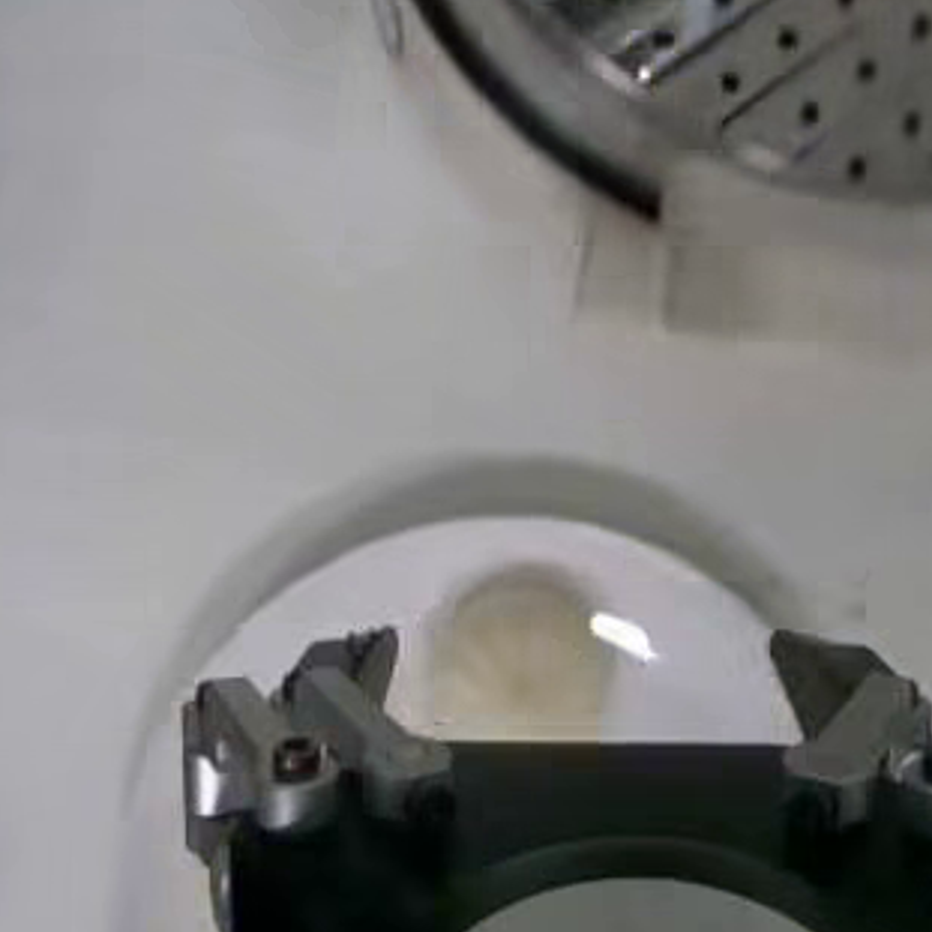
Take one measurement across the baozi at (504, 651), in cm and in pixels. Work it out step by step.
Actual size ≈ 8.1 cm
Opposite edges: (430, 651), (612, 651)
Size in the image = 612 - 430 = 182 px
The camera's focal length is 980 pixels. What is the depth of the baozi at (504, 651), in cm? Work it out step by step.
Depth = focal length × actual size / size in the image = 980 × 8.1 / 182 = 43.6 cm
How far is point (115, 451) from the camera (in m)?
0.416
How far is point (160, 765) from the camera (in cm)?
39.6
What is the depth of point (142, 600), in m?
0.415
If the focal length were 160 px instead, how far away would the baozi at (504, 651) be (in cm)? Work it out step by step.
Depth = focal length × actual size / size in the image = 160 × 8.1 / 182 = 7.1 cm
